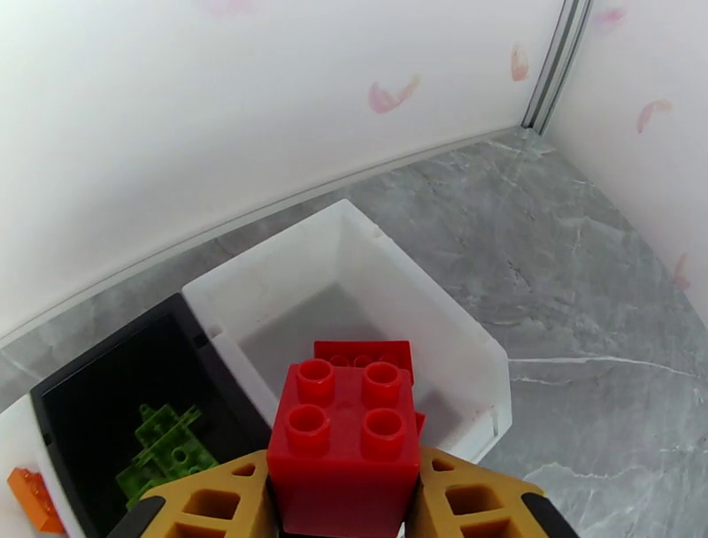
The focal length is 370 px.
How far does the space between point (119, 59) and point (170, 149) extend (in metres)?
0.091

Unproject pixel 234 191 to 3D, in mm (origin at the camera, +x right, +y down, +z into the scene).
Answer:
(-101, -83, 325)

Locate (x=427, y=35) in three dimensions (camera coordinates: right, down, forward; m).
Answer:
(0.082, -0.243, 0.297)

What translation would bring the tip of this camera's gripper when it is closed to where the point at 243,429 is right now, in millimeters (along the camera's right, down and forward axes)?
(-49, 20, 67)

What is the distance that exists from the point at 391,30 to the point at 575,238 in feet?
0.965

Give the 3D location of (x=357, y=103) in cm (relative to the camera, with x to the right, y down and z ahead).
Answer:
(1.3, -17.0, 32.5)

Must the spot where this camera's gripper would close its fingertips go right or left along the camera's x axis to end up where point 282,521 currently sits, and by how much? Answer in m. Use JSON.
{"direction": "left", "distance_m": 0.018}

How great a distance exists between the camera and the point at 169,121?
0.772 ft

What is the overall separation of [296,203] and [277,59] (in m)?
0.139

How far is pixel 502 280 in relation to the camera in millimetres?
312

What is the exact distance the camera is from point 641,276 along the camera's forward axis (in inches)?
13.14

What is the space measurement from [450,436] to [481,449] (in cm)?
3.6

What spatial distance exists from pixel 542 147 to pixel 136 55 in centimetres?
50.8

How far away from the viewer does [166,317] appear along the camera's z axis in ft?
0.604

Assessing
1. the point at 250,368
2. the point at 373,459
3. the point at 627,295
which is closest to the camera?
the point at 373,459

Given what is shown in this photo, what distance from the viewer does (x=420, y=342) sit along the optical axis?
23.7 centimetres

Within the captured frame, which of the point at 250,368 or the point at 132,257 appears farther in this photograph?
the point at 132,257

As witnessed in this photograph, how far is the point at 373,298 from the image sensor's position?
259 millimetres

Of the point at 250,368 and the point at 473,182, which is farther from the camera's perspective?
the point at 473,182

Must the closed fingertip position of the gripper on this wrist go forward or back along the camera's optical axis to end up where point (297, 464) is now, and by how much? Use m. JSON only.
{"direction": "back", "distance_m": 0.023}

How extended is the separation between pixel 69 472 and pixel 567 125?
68.6 cm

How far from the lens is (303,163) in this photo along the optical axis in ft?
1.135

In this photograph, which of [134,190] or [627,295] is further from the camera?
[627,295]

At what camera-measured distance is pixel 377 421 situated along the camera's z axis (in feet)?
0.242

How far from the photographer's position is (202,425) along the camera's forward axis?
0.684ft

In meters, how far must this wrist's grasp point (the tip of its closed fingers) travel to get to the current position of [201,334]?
0.119

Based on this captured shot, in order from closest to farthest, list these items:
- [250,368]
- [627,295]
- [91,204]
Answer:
[250,368] < [91,204] < [627,295]
